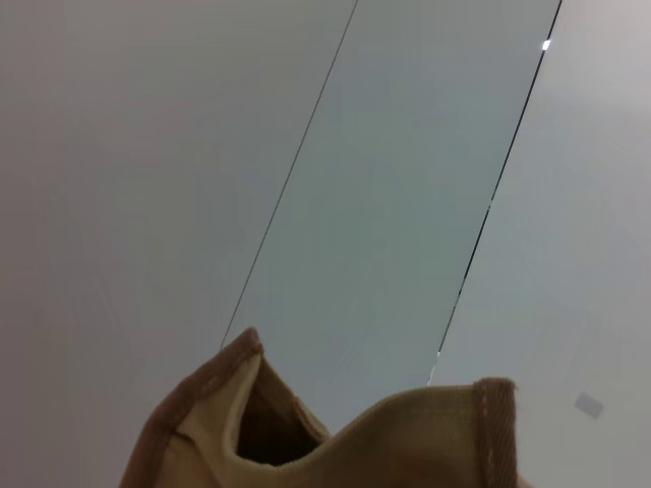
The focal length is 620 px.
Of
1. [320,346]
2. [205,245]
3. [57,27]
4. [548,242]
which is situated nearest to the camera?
[57,27]

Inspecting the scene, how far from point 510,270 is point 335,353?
0.343 metres

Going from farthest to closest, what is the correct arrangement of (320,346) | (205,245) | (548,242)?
(548,242) → (320,346) → (205,245)

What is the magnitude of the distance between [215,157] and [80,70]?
4.78 inches

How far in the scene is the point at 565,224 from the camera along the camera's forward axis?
2.862ft

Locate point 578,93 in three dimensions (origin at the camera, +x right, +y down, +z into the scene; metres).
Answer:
(0.369, -0.219, 0.889)

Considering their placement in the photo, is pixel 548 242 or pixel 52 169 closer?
pixel 52 169

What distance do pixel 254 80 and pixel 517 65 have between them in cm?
45.9

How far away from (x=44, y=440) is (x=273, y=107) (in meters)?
0.311

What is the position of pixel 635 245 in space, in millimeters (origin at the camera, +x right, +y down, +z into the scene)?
(420, -2, 832)

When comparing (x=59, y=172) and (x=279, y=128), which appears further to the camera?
(x=279, y=128)

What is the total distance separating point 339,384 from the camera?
0.698 meters

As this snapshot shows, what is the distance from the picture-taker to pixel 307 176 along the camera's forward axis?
1.894 ft

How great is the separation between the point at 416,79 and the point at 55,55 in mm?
392

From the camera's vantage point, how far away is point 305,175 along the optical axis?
22.62 inches

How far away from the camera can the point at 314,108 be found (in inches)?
22.31

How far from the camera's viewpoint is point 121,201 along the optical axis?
444 mm

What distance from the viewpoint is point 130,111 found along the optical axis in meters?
0.438

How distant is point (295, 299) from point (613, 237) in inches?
19.29

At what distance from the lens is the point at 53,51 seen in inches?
15.54

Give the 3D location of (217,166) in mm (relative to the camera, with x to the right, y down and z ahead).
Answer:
(-82, -65, 499)

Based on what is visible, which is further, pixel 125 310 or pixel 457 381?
pixel 457 381

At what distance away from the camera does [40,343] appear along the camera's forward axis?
421 millimetres
